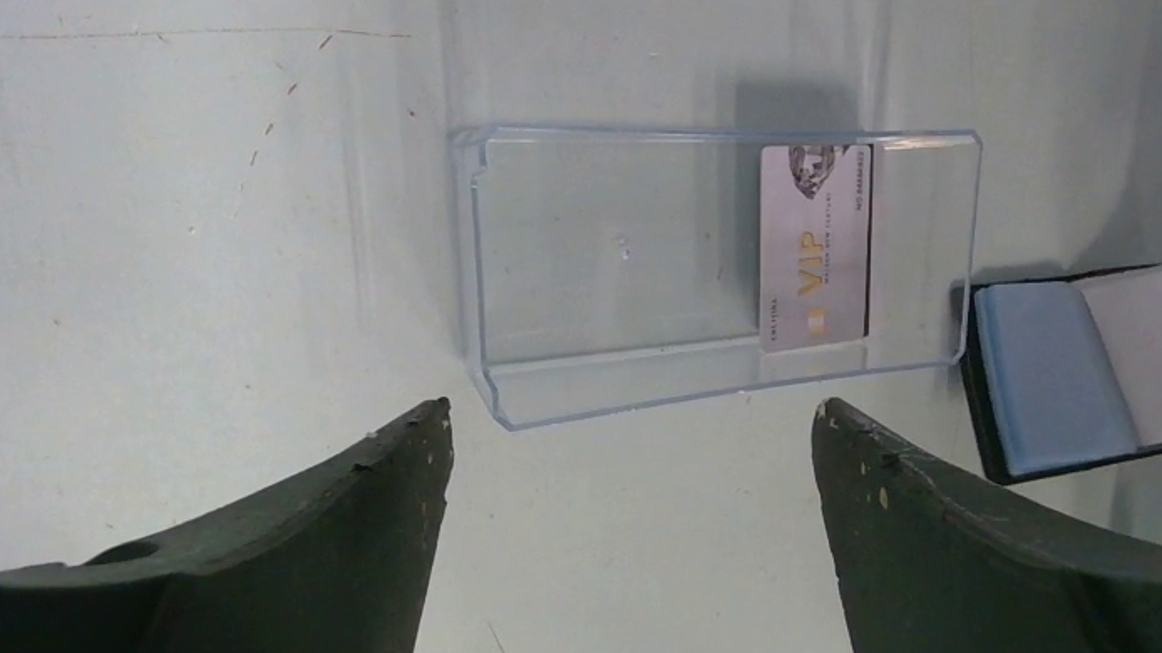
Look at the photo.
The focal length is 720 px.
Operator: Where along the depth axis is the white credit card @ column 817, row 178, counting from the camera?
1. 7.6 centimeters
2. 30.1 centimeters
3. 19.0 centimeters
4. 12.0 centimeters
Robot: 2
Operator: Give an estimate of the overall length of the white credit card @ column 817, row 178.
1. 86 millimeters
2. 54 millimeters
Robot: 1
